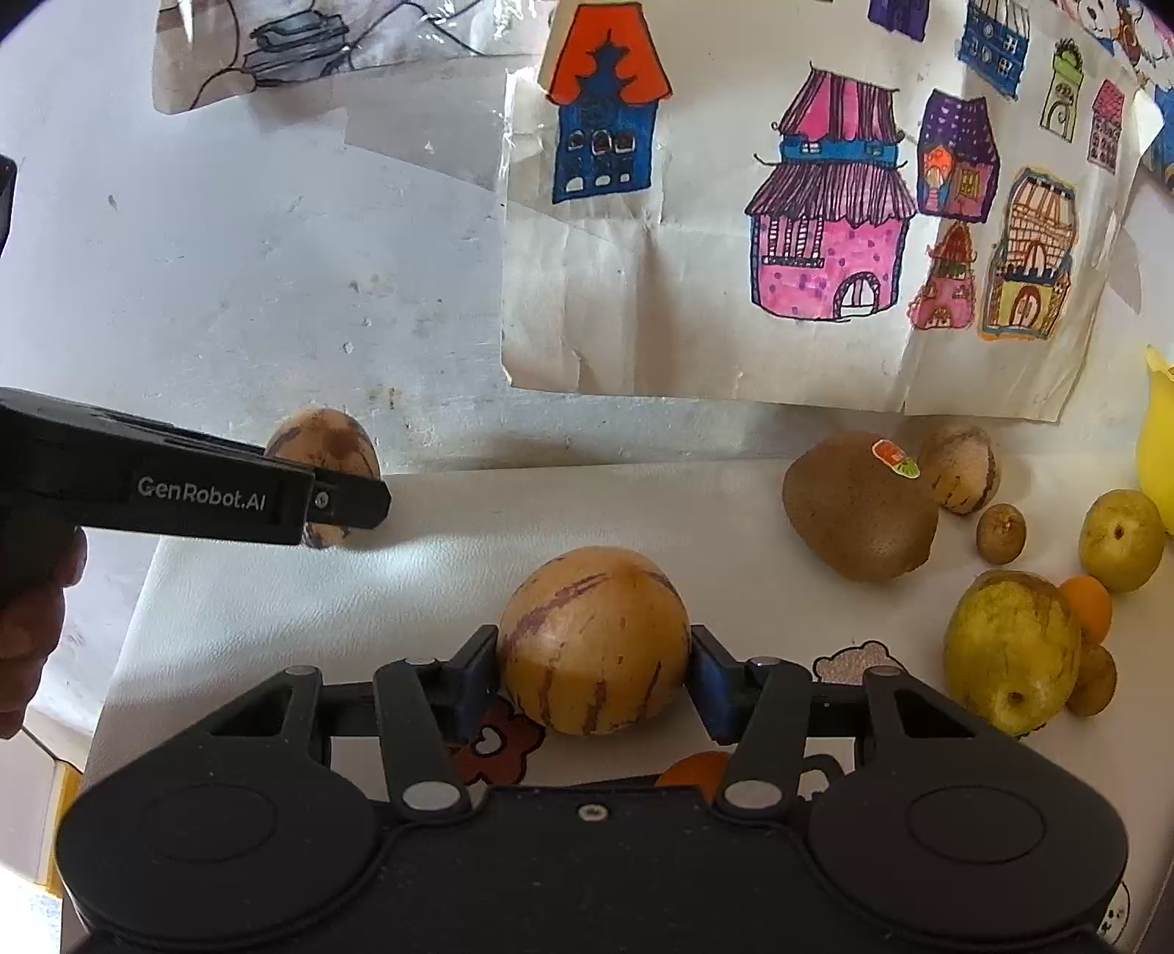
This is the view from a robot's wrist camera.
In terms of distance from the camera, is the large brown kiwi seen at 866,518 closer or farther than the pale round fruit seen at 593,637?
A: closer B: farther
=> B
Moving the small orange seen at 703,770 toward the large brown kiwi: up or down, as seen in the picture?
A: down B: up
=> B
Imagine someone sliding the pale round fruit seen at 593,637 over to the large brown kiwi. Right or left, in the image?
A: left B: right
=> B
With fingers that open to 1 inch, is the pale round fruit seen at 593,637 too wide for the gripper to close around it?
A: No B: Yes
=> B
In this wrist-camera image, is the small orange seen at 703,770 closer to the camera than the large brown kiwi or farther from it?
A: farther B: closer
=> B
